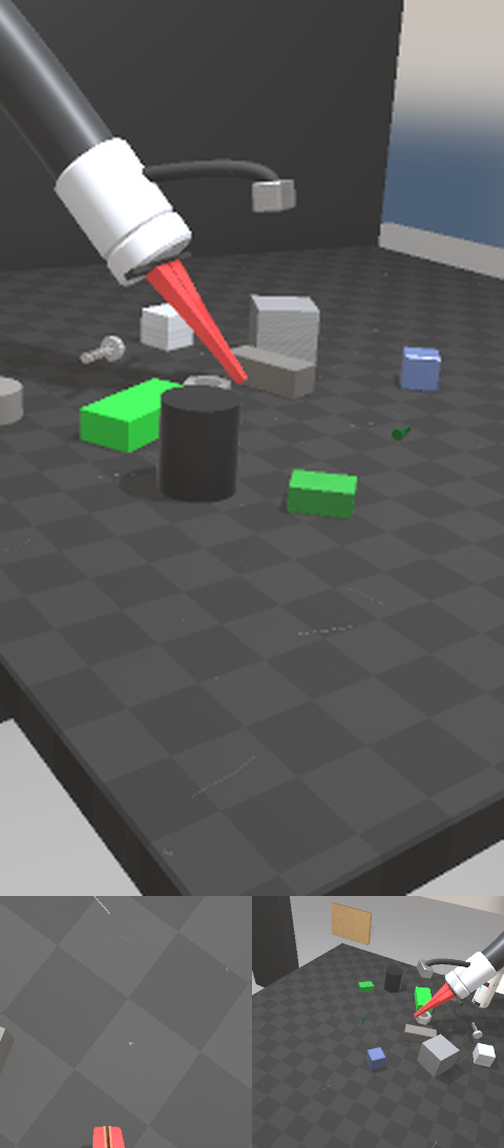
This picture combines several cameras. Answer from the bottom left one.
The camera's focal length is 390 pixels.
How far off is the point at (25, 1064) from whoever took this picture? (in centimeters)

Approx. 16.3 cm

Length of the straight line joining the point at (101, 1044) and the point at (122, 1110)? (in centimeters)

Approx. 3.0 cm

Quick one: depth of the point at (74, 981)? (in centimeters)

Approx. 17.3 cm

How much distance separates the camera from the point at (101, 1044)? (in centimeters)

Approx. 17.0 cm

